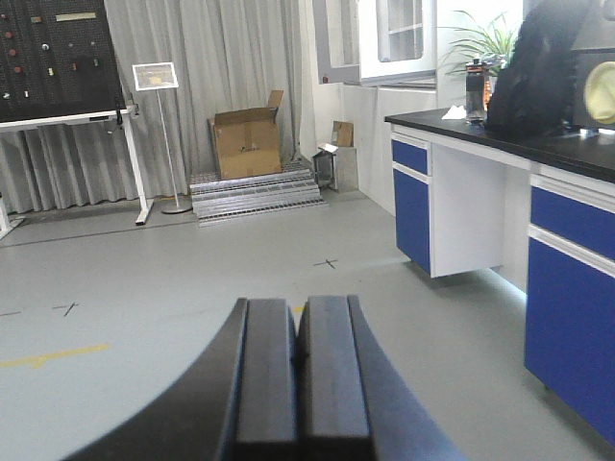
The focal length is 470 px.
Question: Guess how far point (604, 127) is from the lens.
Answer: The camera is 122.4 centimetres from point (604, 127).

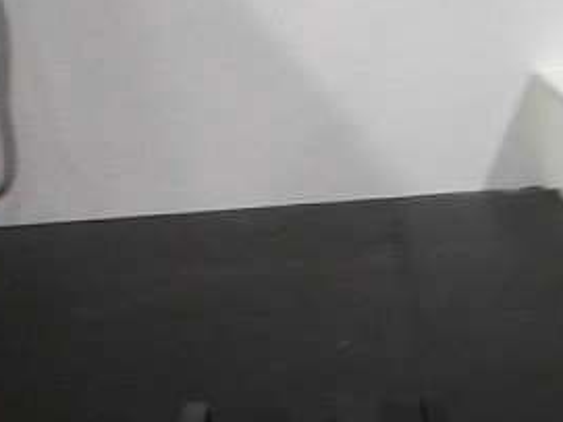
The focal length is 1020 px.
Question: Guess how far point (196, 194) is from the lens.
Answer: The camera is 97.4 centimetres from point (196, 194).

